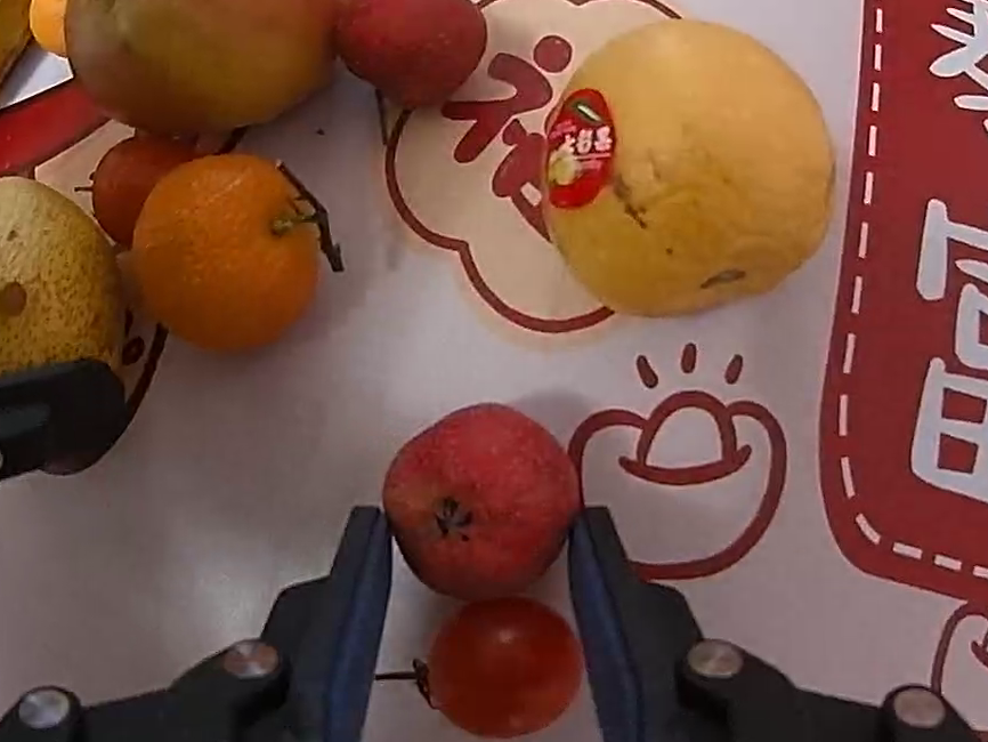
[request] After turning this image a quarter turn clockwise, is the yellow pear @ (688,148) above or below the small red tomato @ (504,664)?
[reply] below
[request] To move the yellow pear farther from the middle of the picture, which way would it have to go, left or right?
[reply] right
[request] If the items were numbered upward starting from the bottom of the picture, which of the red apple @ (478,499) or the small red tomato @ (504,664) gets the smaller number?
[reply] the small red tomato
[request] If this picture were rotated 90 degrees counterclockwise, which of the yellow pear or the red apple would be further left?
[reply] the yellow pear
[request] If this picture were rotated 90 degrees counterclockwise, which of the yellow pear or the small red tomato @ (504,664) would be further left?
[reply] the yellow pear
